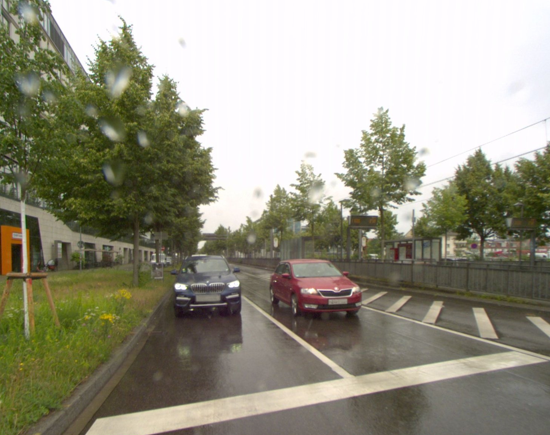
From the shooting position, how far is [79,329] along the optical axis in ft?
17.3

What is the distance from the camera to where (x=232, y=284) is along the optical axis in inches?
394

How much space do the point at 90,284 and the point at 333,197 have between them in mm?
17486

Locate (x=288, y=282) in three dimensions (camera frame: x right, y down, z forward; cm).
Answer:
(34, 182, 949)

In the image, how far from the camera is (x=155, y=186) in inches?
652

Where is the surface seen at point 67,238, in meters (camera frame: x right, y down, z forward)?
(-25.48, 2.47, 39.98)

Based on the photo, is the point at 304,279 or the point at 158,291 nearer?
the point at 304,279

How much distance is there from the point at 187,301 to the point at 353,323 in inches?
163

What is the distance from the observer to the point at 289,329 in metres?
8.60

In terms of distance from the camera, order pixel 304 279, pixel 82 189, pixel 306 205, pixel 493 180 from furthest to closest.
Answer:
pixel 493 180
pixel 306 205
pixel 82 189
pixel 304 279

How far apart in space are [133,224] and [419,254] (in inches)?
1118

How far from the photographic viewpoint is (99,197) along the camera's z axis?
1311 centimetres

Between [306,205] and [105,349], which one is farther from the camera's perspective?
[306,205]

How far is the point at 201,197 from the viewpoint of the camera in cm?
2402

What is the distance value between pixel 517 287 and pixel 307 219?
1662 cm

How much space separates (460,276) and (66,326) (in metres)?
11.5

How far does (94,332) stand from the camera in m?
5.26

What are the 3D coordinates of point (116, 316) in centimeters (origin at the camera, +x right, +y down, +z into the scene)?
(-312, 194, 629)

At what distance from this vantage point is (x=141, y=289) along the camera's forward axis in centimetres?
1430

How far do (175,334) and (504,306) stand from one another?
8760 millimetres

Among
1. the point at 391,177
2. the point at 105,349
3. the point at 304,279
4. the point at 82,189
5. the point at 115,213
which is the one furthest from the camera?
the point at 391,177

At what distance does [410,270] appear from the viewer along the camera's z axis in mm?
14311

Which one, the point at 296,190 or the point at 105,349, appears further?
the point at 296,190
